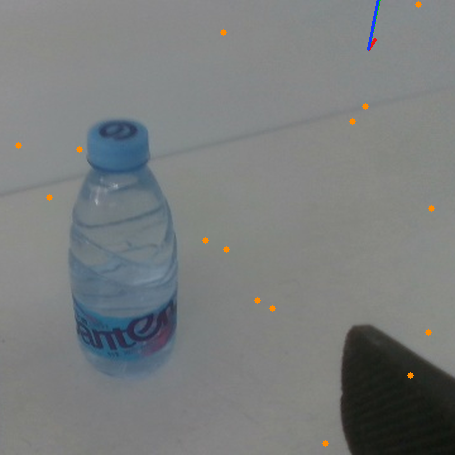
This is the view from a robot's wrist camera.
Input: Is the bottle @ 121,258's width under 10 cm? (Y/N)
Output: Y.
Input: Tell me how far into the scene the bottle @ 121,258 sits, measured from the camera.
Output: Roughly 31.2 cm.
